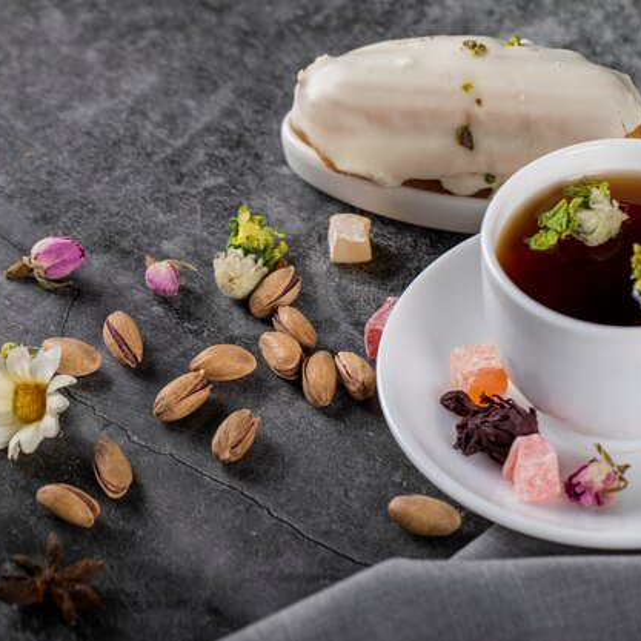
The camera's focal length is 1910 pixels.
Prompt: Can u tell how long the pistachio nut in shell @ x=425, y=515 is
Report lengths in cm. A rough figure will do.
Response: Approximately 2 cm.

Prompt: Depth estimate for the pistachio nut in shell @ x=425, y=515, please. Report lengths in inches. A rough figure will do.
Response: It's about 23 in away.

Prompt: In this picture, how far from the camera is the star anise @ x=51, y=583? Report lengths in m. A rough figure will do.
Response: Maybe 0.57 m.

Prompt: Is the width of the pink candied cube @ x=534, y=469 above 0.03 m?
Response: no

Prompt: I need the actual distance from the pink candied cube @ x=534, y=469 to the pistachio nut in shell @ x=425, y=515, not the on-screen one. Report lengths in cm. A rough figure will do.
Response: Best guess: 4 cm.

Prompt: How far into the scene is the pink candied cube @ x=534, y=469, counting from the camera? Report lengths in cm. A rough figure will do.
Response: 56 cm.

